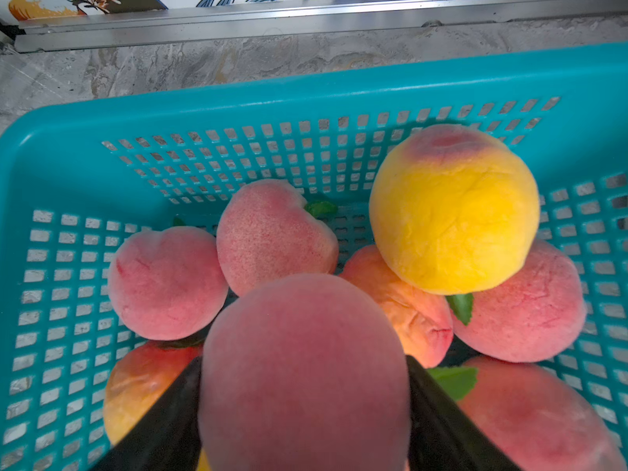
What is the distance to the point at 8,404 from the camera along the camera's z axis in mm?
130

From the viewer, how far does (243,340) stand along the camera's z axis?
0.266 feet

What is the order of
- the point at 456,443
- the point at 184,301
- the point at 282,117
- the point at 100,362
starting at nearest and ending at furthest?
the point at 456,443, the point at 282,117, the point at 184,301, the point at 100,362

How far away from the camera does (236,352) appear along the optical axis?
0.079 meters

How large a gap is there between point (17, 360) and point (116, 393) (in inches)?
2.10

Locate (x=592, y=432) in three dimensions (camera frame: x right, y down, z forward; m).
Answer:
(0.132, 0.087, 0.134)

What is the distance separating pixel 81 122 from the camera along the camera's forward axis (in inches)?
5.11

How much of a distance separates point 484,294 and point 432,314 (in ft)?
0.096

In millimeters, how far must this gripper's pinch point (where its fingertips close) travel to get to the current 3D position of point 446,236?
76

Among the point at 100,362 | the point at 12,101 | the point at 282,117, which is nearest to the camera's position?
the point at 282,117

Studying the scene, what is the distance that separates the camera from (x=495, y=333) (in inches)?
5.72

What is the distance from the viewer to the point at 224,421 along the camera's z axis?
7.3cm

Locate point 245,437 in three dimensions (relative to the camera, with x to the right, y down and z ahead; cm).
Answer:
(-1.8, 4.9, 7.0)

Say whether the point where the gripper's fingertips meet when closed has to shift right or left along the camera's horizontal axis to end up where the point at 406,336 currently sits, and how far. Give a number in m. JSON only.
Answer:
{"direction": "right", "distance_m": 0.052}

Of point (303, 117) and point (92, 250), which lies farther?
point (92, 250)

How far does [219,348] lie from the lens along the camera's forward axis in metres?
0.084

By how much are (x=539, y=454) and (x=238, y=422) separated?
14.9cm

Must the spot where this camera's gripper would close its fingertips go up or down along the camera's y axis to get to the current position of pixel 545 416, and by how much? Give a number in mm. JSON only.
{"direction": "down", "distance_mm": 37}

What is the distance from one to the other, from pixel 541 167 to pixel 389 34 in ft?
0.568

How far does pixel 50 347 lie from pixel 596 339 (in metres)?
0.311

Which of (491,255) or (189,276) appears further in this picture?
(189,276)

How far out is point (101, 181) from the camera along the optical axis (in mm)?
166

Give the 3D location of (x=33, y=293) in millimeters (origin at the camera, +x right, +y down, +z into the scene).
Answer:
(-161, 31, 147)

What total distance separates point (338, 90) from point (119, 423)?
0.663ft

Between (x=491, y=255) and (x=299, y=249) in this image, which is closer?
(x=491, y=255)

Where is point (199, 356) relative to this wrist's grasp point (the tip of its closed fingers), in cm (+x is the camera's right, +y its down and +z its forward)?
(-3.9, -0.4, 0.0)

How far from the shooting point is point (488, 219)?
0.352 feet
